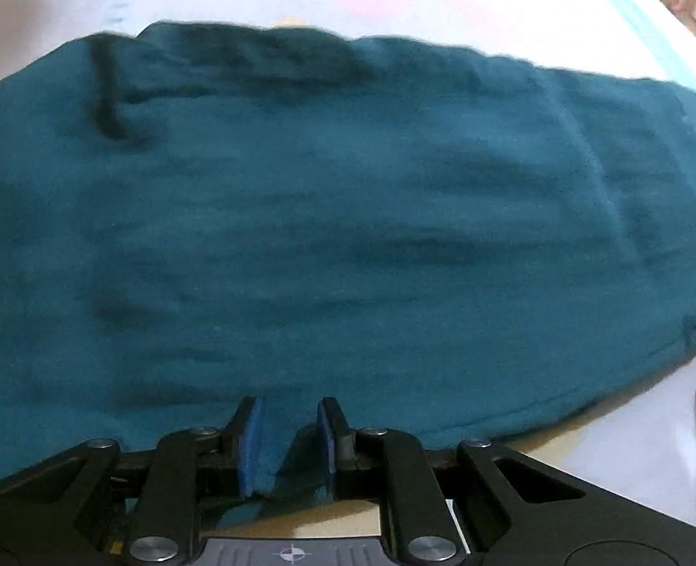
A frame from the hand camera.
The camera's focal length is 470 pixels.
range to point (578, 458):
0.18 meters
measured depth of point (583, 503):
0.07 meters
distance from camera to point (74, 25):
0.22 meters
